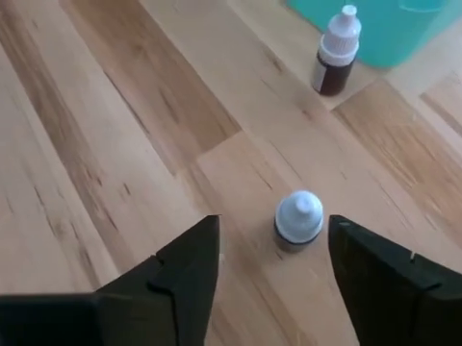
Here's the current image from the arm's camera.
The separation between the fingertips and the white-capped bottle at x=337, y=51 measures 0.087 m.
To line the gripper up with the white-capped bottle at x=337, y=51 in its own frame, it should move 0.030 m right and 0.058 m up.
